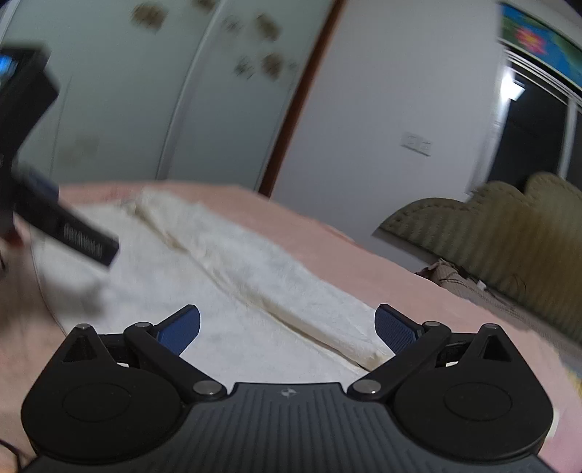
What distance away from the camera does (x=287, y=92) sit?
1.48m

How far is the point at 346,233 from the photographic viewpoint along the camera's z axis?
159.8 centimetres

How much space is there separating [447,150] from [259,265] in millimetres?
1417

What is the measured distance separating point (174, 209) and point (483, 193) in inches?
57.87

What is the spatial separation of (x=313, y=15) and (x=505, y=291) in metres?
1.99

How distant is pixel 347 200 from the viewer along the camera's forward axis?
1571 mm

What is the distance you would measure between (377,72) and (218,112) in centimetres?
102.2

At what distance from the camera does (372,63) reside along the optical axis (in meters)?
1.39

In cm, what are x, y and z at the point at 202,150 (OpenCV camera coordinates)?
(-40.8, -43.7, 115.4)

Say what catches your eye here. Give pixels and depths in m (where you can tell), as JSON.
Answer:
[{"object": "dark window", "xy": [535, 134]}, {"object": "pants", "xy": [226, 262], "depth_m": 0.347}]

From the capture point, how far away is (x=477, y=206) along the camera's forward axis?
120.4cm

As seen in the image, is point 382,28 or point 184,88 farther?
point 382,28

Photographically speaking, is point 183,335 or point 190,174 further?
point 190,174

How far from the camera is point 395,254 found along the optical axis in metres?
1.47

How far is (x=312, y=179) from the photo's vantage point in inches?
65.14

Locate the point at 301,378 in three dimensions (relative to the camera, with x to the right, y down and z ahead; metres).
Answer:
(0.010, 0.120, 0.223)

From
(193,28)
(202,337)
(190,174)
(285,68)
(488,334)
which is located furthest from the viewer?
(285,68)

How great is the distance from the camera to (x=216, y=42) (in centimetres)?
87.4
